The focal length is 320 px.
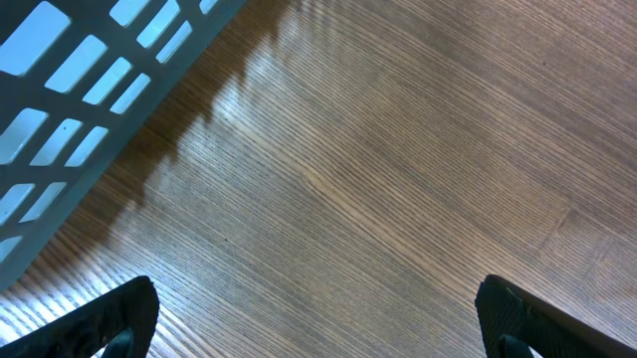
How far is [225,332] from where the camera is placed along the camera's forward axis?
0.701ft

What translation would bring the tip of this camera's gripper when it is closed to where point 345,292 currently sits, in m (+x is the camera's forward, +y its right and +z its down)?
(0.122, 0.018, 0.042)

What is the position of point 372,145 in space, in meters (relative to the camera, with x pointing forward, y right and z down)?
(0.225, 0.036, -0.024)

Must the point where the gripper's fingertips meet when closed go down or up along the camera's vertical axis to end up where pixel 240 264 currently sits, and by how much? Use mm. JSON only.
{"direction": "down", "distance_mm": 23}

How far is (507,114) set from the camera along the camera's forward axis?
228 millimetres

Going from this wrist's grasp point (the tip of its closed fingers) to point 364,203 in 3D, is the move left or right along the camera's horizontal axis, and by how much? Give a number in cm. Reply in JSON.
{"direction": "right", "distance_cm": 3.1}

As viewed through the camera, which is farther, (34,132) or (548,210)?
(548,210)

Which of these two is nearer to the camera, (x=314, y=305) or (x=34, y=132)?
(x=34, y=132)

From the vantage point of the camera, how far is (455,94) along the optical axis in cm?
22.9

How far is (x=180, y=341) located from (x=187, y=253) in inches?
2.30

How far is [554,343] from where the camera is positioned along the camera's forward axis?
6.5cm

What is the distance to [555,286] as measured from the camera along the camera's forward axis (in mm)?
220

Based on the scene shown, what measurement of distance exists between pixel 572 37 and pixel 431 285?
20.8 centimetres

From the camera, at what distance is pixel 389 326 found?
21.6 cm

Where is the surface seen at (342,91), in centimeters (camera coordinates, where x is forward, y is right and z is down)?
(22.7, 1.6, -6.2)

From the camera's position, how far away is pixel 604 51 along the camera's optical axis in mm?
233

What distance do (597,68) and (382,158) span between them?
0.17m

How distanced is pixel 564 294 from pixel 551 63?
16.4 centimetres

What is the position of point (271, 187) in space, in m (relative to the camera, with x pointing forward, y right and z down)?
(0.221, -0.033, 0.005)

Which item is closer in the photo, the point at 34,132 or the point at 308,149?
the point at 34,132

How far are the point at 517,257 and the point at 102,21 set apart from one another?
0.27m

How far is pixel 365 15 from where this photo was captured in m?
0.23

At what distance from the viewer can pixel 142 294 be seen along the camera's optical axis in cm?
8.8

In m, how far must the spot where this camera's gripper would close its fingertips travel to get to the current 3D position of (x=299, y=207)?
0.13

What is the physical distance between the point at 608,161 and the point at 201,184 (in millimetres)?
286
